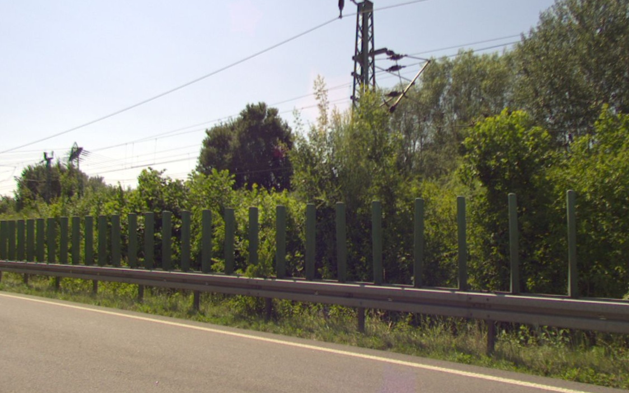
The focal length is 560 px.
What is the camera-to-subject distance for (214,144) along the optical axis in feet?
191

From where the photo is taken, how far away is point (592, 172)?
377 inches

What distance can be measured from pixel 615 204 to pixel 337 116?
20.5 feet

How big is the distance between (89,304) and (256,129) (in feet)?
146

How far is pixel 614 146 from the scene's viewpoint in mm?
9655

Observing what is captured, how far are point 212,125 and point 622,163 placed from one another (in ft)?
170

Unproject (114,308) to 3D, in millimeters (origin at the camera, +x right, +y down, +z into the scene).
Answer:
(-3982, 2169, 10891)

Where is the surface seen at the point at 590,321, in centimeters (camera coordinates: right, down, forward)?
(293, 129, 598)

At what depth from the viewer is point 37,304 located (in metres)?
11.6

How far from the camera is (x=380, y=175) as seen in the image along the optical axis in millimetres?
12108

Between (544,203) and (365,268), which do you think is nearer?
(544,203)

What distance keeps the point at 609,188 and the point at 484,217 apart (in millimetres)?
1989

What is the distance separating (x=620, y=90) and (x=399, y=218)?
1379 inches

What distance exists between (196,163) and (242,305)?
48.5m

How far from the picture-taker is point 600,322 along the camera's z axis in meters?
5.94

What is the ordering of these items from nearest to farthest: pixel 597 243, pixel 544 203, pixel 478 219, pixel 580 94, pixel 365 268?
pixel 597 243, pixel 544 203, pixel 478 219, pixel 365 268, pixel 580 94

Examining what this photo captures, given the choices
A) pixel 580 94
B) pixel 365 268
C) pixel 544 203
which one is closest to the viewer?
pixel 544 203

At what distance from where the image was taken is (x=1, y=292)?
14.3m

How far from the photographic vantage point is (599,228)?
8.77m

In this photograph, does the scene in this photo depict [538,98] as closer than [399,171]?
No

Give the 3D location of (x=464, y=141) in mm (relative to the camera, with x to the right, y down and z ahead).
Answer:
(2734, -973, 10350)

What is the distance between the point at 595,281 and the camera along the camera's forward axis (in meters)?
8.81

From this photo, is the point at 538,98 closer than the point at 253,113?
Yes
